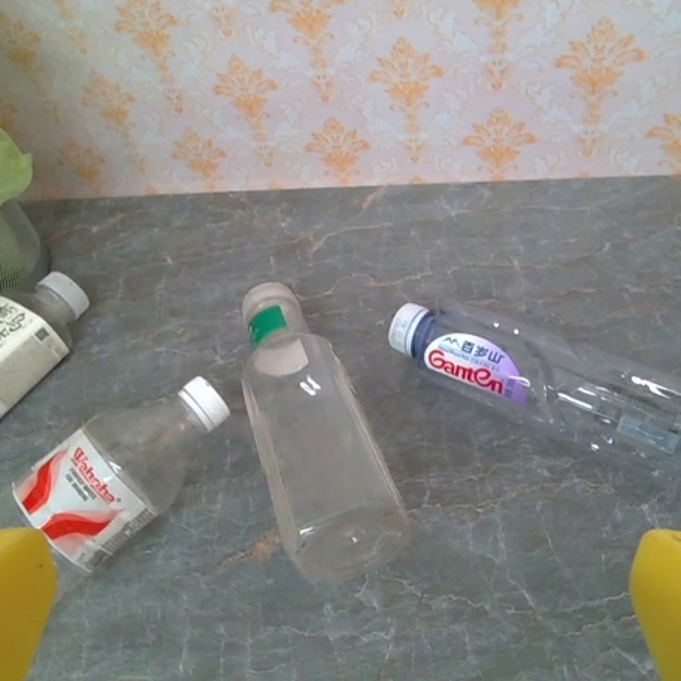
Camera's-eye view: which sideways move, right or left, would carry the gripper clear of the purple-labelled bottle seen at 542,380?
A. left
B. right
A.

Should a planner that only sees the left half of the picture be able to grasp the purple-labelled bottle seen at 542,380?
A. yes
B. no
B.

In the camera image, does the red-white labelled bottle seen at 102,484 fail to be on the gripper's right?
A. no
B. yes
B.

If the photo were rotated 360 degrees, which side would the red-white labelled bottle seen at 102,484 end up on, left or right?
A. left
B. right
A.

